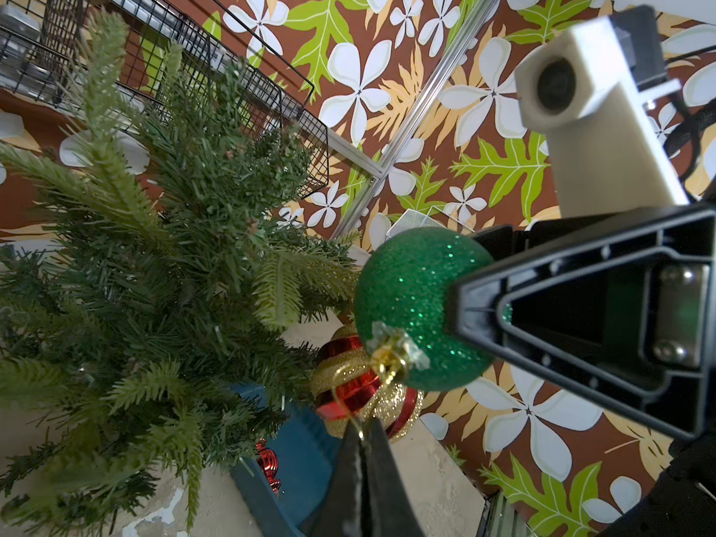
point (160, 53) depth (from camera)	0.40 metres
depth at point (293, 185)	0.16 metres
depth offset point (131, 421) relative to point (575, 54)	0.05 metres
